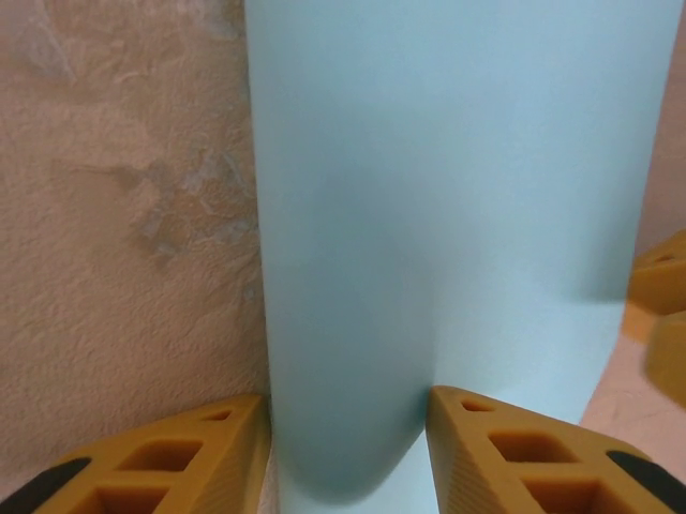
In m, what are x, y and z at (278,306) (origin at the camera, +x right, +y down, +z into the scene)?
(-0.011, 0.010, 0.078)

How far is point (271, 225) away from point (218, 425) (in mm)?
37

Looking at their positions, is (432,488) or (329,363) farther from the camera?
(432,488)

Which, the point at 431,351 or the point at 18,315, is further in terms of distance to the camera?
the point at 431,351

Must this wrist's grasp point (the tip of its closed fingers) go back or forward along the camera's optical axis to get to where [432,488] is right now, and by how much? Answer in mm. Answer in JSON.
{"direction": "forward", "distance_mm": 18}

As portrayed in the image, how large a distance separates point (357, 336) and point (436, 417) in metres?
0.023

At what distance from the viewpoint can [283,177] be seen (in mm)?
70

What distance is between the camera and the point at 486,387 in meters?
0.098

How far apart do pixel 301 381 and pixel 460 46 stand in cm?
6.7

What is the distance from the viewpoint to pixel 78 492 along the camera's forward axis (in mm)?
56

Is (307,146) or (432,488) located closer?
(307,146)

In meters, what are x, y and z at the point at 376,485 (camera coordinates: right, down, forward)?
(0.009, 0.055, 0.098)

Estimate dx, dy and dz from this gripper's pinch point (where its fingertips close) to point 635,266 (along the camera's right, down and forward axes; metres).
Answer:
(0.077, -0.031, 0.015)

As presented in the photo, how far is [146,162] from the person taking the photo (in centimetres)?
6.8

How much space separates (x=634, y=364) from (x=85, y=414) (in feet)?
0.610

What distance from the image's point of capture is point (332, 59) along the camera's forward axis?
65 millimetres

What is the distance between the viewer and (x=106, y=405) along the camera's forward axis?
3.04 inches

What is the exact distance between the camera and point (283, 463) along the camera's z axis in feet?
0.310

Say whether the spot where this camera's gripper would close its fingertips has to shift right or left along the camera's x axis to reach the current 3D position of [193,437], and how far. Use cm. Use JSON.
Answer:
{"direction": "left", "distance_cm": 2.6}

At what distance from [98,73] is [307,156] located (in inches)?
1.32

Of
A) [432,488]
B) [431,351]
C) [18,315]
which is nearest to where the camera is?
[18,315]

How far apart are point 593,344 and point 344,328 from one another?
0.229ft

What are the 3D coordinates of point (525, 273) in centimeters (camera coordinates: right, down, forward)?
(4.0, 0.4, 8.9)

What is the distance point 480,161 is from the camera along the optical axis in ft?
0.251

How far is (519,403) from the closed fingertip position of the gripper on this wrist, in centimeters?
4.6

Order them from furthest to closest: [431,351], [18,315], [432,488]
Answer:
[432,488], [431,351], [18,315]

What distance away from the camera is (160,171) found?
70 mm
